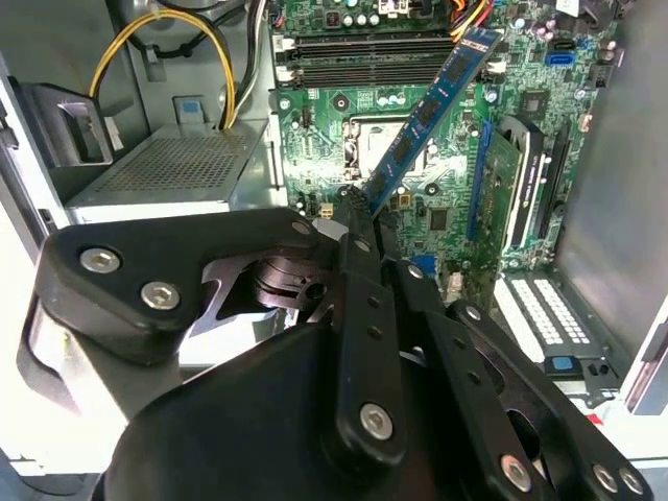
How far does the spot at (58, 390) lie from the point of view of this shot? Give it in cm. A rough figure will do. The depth is 8 centimeters.
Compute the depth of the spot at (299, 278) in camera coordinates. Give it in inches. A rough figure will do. About 5 inches from the camera.
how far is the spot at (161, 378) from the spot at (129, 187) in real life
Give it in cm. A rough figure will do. Somewhere around 18 centimeters.
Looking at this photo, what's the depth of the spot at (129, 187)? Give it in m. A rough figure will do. 0.23 meters, roughly.
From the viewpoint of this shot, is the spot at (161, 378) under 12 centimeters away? Yes.
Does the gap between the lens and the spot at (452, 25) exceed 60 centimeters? No.
